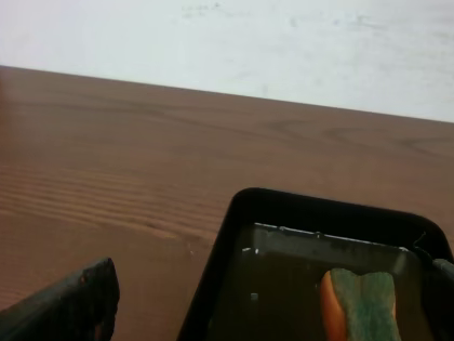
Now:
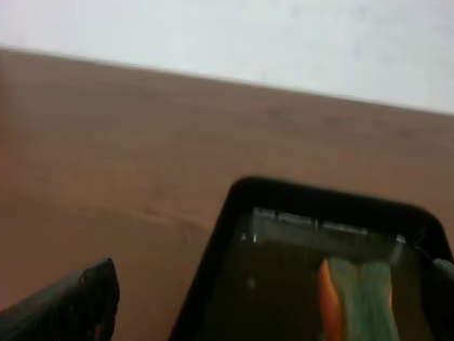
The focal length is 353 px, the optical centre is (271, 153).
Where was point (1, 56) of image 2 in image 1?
[4, 73]
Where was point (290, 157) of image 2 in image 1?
[291, 168]
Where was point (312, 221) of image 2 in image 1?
[314, 232]
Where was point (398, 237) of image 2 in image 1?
[401, 248]
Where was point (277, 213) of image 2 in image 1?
[278, 225]
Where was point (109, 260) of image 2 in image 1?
on the gripper
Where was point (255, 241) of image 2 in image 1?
[257, 254]
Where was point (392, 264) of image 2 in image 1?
[396, 274]
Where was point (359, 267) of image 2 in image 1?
[362, 278]
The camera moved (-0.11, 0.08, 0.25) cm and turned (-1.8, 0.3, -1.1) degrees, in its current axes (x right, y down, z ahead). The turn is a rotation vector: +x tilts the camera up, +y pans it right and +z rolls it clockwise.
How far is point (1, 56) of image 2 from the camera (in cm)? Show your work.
Match in image 1: (4, 73)
Lens distortion: small
With the camera's turn undone = (4, 73) rotated by (1.8, -0.3, 1.1) degrees = (1, 56)
Disparity in x = 1 - 1 = 0 px, too small to triangulate
Depth ~ 57.9 cm
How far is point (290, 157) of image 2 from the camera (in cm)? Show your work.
Match in image 1: (291, 168)
Lens distortion: small
With the camera's turn undone = (291, 168) rotated by (1.8, -0.3, 1.1) degrees = (289, 157)
Disparity in x = 289 - 290 = -1 px, too small to triangulate
Depth ~ 43.4 cm
